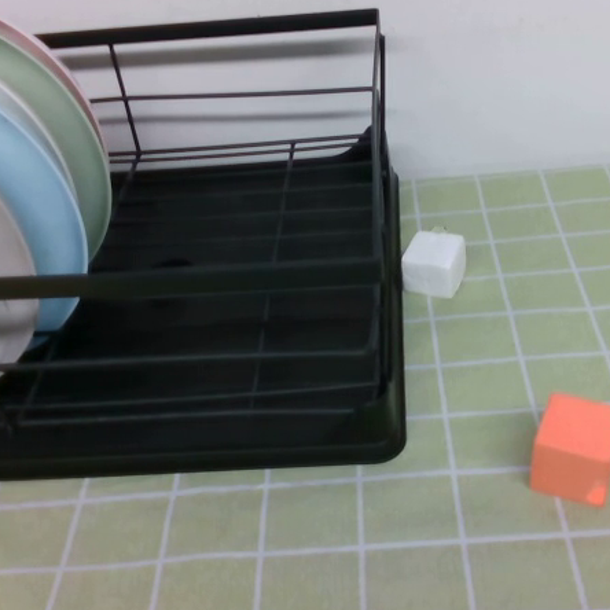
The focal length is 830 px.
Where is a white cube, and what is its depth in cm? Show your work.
Pixel: (433, 263)
Edge pixels: (433, 231), (433, 297)
Size in pixels = 297 - 231 = 66 px
Real size ≈ 4.7 cm
Depth = focal length · real size / size in pixels = 830 · 4.7 / 66 = 59.1 cm
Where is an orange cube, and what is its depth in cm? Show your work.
Pixel: (577, 447)
Edge pixels: (564, 498), (586, 400)
Size in pixels = √((586 - 564)² + (498 - 400)²) = 100 px
Real size ≈ 5.2 cm
Depth = focal length · real size / size in pixels = 830 · 5.2 / 100 = 43.2 cm
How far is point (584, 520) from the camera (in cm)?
42.8
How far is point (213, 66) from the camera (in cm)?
67.3
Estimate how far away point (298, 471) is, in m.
0.465
